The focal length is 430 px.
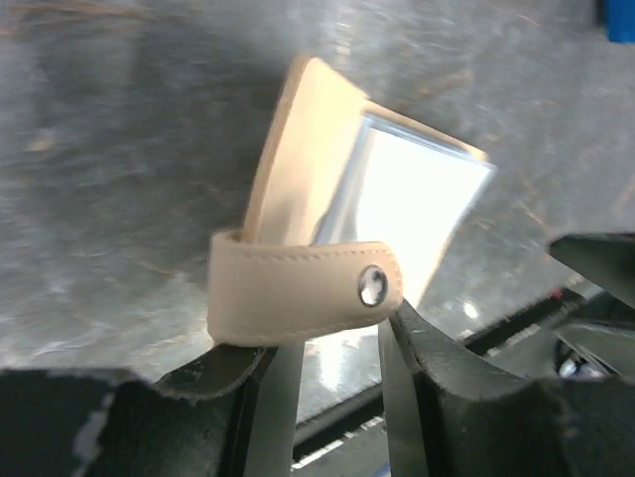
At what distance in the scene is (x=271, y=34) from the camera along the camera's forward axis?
0.435 ft

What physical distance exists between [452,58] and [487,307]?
0.180m

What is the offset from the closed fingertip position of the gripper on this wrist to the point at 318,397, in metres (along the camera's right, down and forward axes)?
(-0.007, 0.066, 0.080)

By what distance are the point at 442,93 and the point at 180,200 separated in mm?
117

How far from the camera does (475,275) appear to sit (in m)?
0.264

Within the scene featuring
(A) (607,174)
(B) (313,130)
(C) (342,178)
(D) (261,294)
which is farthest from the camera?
(A) (607,174)

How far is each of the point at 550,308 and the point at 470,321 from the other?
12.7 centimetres

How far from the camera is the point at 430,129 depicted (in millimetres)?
185

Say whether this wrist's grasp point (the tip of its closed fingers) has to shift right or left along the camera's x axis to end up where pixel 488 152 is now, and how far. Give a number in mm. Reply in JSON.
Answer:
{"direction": "right", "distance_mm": 80}

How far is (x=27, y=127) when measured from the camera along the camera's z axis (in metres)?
0.111

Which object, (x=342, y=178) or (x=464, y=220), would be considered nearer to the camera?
(x=342, y=178)

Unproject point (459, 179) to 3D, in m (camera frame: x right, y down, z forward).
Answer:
(0.061, -0.025, 0.180)

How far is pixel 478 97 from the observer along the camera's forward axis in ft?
0.640

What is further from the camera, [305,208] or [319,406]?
[319,406]

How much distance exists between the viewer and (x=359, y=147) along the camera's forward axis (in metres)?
0.150

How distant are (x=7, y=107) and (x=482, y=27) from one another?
171 millimetres

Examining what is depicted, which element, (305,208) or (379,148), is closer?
(305,208)

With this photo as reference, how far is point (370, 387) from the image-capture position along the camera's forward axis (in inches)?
10.26

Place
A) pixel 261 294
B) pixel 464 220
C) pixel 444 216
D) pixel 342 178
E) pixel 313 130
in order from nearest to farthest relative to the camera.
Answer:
pixel 261 294 < pixel 313 130 < pixel 342 178 < pixel 444 216 < pixel 464 220

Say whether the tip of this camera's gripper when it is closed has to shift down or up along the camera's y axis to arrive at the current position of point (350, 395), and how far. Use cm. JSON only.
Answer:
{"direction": "down", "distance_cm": 7.1}

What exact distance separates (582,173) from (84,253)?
0.984ft

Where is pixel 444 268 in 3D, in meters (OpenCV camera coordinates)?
(0.073, 0.017, 0.240)

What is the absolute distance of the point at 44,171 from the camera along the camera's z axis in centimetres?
11.7

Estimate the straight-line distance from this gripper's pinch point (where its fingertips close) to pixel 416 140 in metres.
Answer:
0.065

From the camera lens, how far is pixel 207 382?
2.78 inches

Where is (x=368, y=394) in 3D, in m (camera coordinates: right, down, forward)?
(0.032, 0.097, 0.266)

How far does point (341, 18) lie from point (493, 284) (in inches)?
8.12
